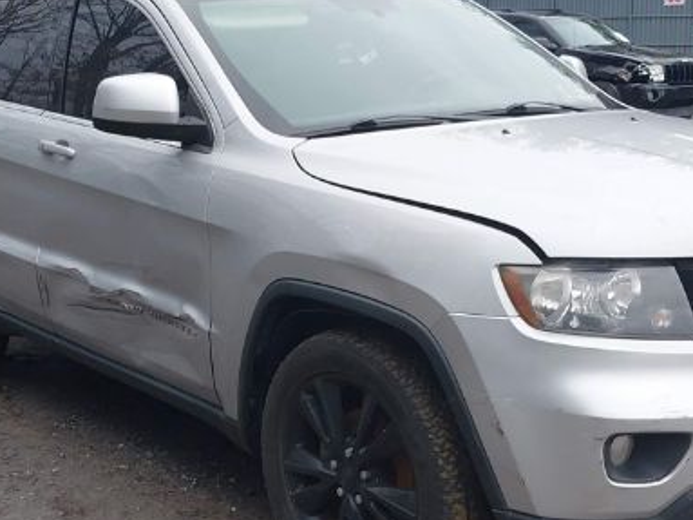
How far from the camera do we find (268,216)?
351 cm

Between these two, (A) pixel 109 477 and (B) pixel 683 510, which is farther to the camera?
(A) pixel 109 477

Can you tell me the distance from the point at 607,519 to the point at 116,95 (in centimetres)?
194

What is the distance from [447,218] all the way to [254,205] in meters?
0.74

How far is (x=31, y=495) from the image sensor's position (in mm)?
4399

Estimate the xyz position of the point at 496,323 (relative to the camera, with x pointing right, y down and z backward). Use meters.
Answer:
(0.36, 0.15, -2.88)

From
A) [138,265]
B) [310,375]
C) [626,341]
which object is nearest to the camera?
[626,341]

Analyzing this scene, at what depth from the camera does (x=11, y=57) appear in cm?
504

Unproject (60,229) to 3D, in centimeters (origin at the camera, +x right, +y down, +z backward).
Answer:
(-109, -12, -451)

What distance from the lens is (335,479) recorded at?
11.3 ft

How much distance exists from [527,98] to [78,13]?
178cm

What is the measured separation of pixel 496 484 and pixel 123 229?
178cm

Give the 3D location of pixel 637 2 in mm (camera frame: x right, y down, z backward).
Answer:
(6671, -5892, -27763)

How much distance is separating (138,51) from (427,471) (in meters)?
1.98

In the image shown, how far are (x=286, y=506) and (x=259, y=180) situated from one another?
990 millimetres

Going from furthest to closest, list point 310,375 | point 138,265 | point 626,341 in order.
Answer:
point 138,265 > point 310,375 > point 626,341

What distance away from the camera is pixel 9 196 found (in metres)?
4.82

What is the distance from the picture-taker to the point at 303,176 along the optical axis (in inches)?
137

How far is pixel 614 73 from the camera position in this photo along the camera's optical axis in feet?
52.3

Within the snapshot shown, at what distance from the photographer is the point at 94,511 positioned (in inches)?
167

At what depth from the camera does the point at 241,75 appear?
12.9 feet

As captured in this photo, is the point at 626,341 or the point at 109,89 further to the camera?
the point at 109,89
